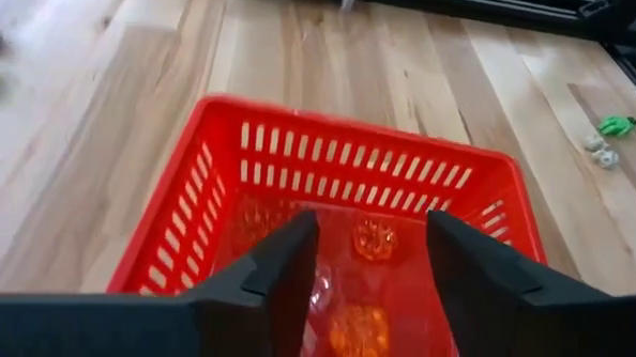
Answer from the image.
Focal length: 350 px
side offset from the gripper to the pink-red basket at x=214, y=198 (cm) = left by 7
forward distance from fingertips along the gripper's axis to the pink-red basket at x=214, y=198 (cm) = 5
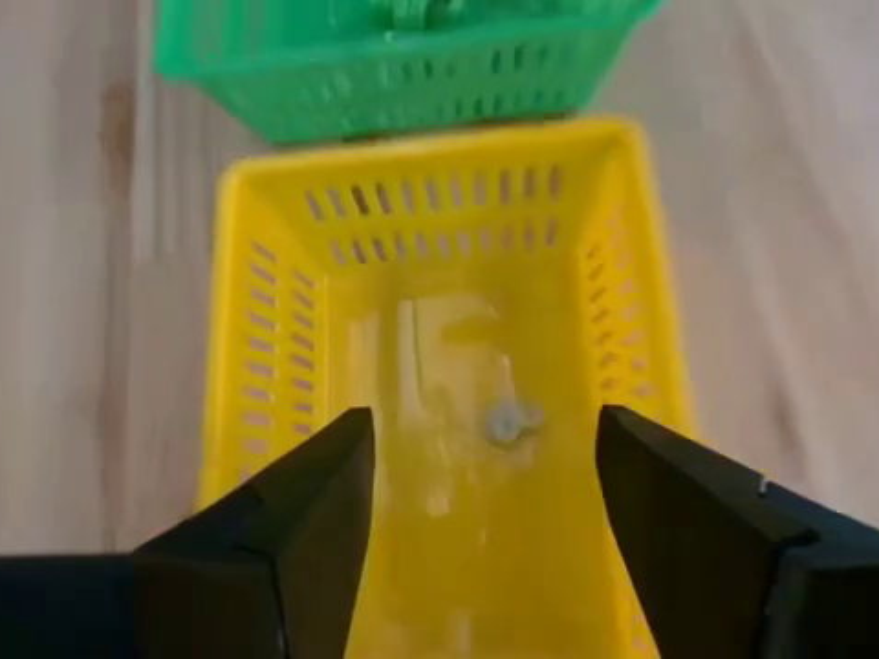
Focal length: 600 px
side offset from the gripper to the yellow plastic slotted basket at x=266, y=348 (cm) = left by 6
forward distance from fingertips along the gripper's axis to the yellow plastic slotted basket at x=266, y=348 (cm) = 6
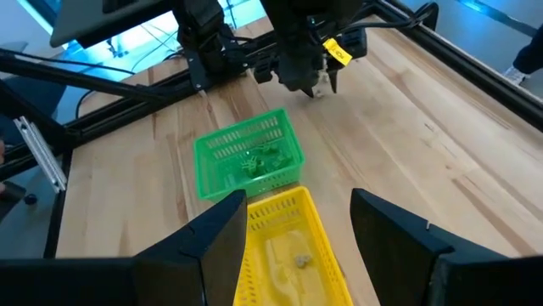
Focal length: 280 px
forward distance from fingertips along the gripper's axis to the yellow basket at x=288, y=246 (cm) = 19
